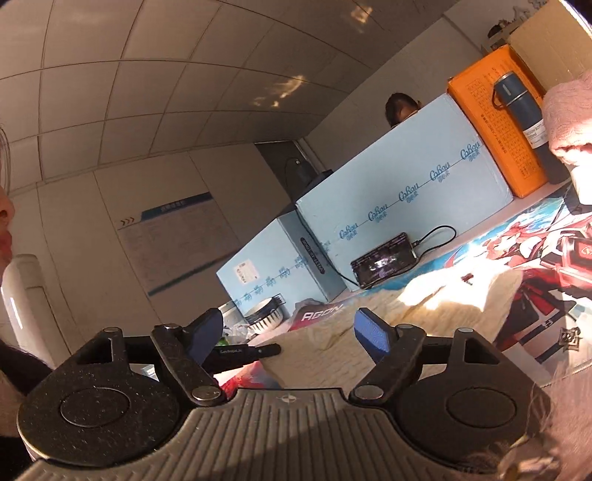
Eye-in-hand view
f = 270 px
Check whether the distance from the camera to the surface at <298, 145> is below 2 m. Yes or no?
No.
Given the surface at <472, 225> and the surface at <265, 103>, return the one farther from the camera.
The surface at <265, 103>.
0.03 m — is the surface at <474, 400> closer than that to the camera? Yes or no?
No.
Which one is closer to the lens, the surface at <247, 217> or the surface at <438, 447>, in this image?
The surface at <438, 447>.
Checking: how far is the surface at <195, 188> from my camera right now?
Around 2.80 m.
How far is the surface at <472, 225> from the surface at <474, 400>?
Around 0.56 m.
